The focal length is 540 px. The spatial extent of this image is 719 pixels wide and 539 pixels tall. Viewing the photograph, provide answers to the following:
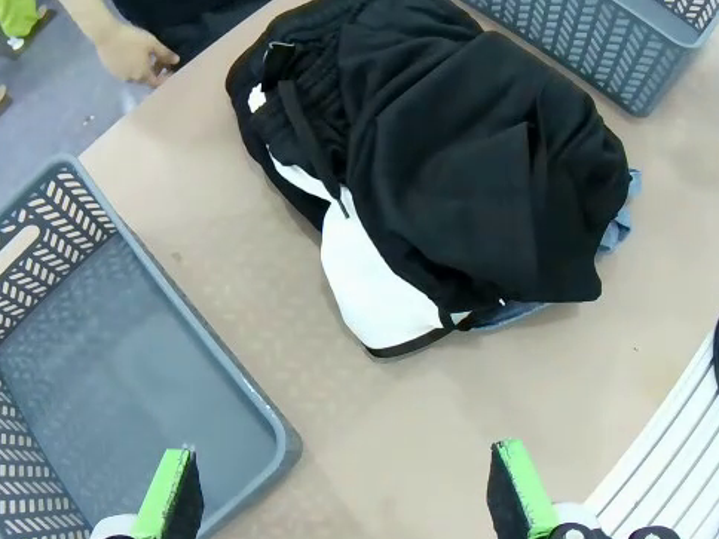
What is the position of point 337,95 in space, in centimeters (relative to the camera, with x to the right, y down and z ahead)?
(-1.5, -13.0, 38.8)

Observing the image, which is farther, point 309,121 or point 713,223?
point 713,223

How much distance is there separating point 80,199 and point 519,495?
1.432ft

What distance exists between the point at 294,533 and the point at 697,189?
497 millimetres

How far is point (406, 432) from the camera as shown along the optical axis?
1.354 ft

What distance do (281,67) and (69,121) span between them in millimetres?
1617

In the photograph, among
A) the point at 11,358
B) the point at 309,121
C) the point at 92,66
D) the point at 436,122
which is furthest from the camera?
the point at 92,66

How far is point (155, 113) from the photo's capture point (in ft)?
1.776

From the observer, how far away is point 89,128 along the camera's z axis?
1.622 m

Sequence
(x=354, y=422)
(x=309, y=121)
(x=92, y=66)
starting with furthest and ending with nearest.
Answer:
1. (x=92, y=66)
2. (x=354, y=422)
3. (x=309, y=121)

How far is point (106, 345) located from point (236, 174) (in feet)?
0.670

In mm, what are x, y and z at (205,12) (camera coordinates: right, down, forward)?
(-224, -384, 714)

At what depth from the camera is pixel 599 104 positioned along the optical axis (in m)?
0.506

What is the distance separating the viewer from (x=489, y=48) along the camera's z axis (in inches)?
14.01

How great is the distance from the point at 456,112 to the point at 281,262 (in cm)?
20.8

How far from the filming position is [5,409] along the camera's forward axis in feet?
1.353

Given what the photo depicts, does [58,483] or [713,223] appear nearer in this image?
[58,483]

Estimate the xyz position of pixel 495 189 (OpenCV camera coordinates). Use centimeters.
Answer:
(8.3, -4.9, 31.8)

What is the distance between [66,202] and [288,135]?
20.9cm

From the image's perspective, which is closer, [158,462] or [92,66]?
[158,462]

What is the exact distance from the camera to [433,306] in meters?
0.399

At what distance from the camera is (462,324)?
0.409 meters

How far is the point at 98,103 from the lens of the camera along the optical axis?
65.17 inches
